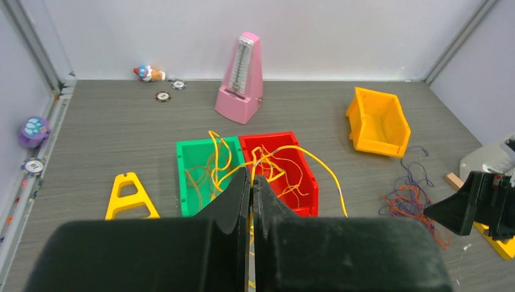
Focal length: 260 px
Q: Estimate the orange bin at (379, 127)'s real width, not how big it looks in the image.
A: around 14.9 centimetres
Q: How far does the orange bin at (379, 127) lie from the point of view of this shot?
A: around 73.2 centimetres
